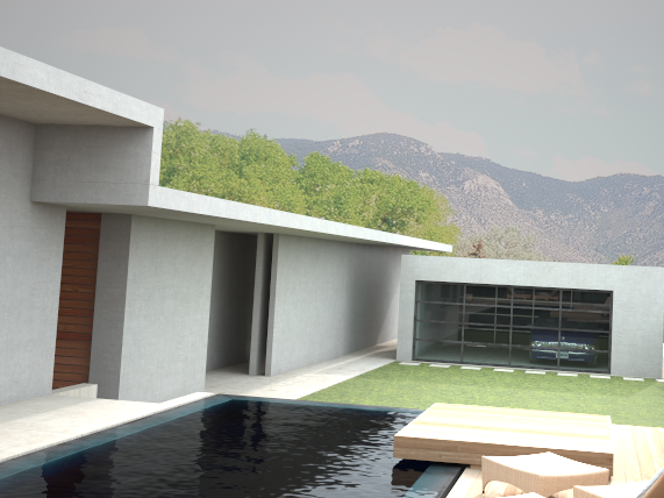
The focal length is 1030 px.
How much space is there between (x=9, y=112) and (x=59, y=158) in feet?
3.34

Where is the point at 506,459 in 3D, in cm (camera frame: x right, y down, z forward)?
(144, 172, 851)

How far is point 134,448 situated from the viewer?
990 centimetres

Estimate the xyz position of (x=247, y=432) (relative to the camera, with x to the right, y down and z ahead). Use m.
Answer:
(-0.88, 1.91, 11.05)

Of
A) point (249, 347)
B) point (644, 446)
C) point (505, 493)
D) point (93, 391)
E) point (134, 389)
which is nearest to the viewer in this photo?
point (505, 493)

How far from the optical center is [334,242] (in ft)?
86.5

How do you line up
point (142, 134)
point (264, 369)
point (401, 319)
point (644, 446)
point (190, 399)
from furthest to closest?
point (401, 319) > point (264, 369) > point (190, 399) > point (142, 134) > point (644, 446)

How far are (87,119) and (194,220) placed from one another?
4.85 metres

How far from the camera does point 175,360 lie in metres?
16.9

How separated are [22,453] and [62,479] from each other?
116 centimetres

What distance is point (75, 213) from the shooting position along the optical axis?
15.6m

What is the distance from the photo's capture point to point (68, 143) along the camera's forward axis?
12334 millimetres

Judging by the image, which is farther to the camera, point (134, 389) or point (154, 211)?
point (134, 389)

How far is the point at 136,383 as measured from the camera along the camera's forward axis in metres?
15.6

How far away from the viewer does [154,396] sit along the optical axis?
1623 cm

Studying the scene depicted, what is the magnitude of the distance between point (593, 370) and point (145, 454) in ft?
60.6

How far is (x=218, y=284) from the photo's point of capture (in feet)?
74.6

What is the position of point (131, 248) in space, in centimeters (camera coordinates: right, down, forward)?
(-288, -2, 1515)

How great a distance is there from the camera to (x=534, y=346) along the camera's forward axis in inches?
1042

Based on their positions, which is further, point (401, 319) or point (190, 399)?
point (401, 319)

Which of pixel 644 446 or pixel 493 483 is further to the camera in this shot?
pixel 644 446

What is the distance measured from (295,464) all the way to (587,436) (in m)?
2.88

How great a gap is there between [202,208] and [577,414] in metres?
5.48
